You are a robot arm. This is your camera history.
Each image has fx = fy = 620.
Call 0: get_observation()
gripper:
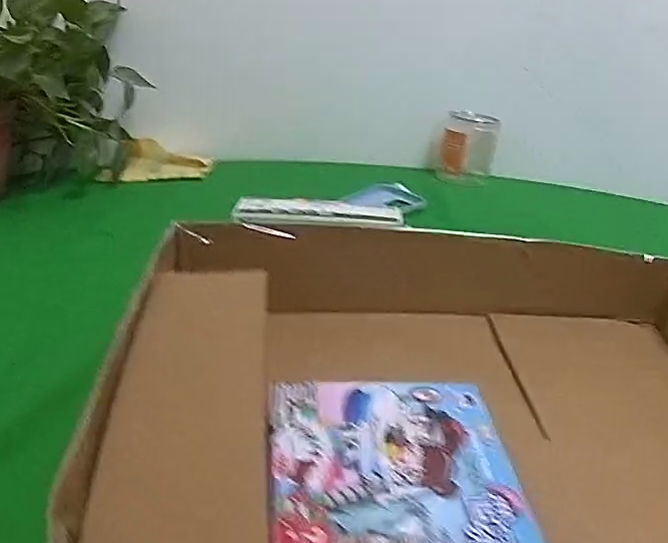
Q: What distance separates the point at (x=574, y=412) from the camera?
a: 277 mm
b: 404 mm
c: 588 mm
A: b
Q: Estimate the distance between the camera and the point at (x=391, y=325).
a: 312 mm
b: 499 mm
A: b
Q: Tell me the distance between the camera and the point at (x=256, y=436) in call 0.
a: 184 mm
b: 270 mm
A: b
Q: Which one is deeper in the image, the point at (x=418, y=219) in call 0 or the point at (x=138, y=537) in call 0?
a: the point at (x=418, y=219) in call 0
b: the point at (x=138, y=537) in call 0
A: a
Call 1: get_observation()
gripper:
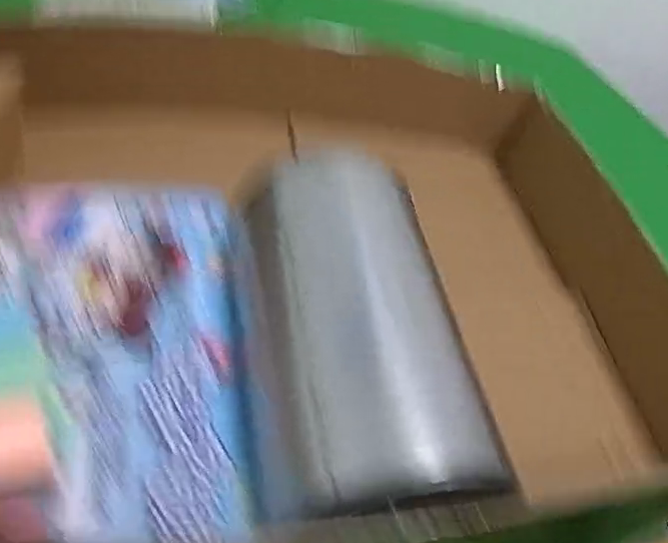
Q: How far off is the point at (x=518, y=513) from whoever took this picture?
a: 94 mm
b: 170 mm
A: b
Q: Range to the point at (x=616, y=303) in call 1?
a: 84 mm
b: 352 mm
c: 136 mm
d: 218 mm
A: b
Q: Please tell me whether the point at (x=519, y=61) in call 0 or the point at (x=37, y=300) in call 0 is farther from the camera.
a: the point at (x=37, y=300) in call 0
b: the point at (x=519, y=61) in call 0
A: b
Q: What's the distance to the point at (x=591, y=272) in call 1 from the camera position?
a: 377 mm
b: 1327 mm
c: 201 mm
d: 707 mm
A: a
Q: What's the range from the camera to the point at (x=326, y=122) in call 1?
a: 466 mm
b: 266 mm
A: a
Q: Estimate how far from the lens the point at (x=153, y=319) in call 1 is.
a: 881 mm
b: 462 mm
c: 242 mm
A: c
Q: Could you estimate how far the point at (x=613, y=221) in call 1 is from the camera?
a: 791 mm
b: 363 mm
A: b
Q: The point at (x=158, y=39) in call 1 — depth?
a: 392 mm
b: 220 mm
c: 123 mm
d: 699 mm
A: a
